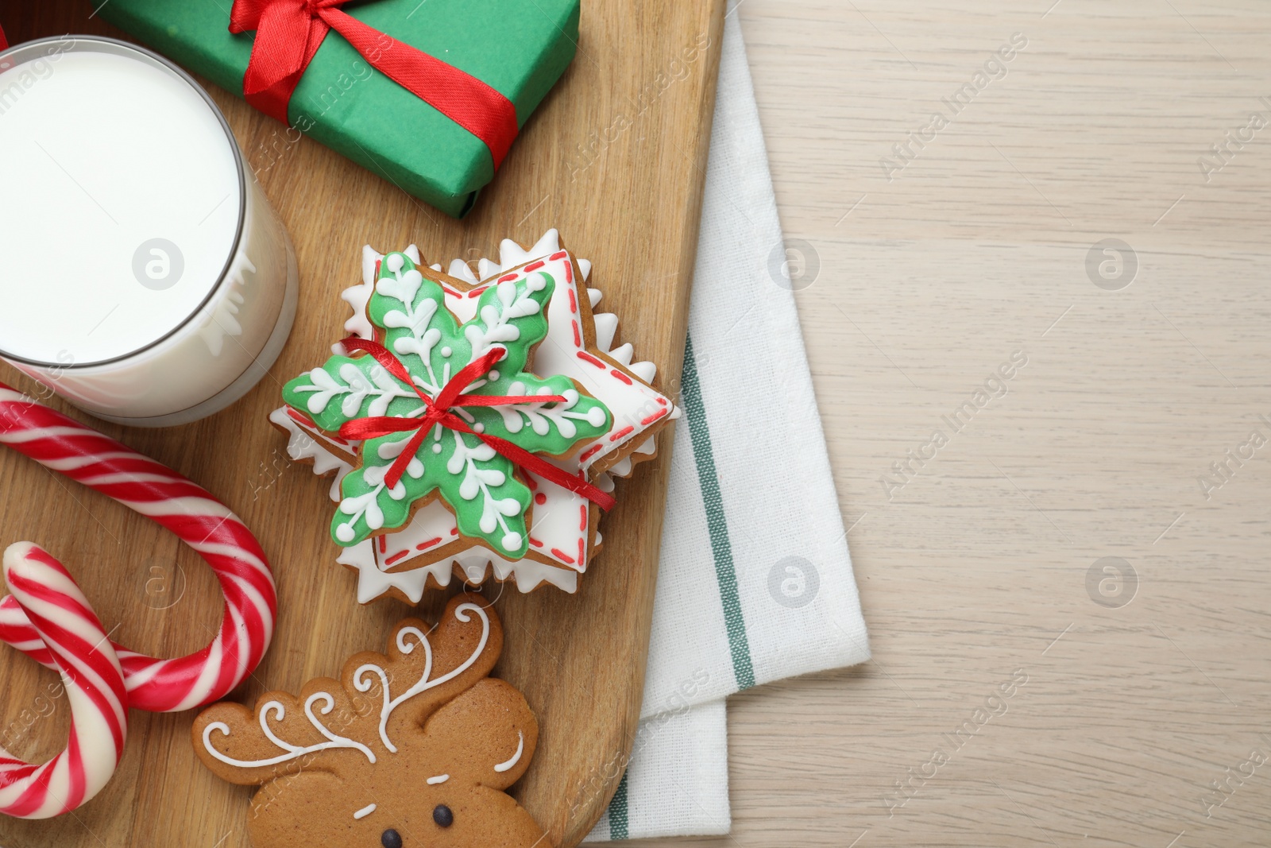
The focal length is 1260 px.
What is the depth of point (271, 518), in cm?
42.2
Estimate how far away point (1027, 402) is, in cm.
47.4
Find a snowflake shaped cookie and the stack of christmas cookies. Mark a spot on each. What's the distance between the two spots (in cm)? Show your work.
Snowflake shaped cookie: pixel (553, 505), depth ≈ 38.0 cm
Stack of christmas cookies: pixel (472, 421), depth ≈ 36.1 cm
Difference in the image plane ≈ 3.4 cm
Depth difference = 38.0 − 36.1 = 1.9 cm
Distance = √(difference in the image plane² + depth difference²) = √(3.4² + 1.9²) = 3.9 cm
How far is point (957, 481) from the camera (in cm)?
47.0
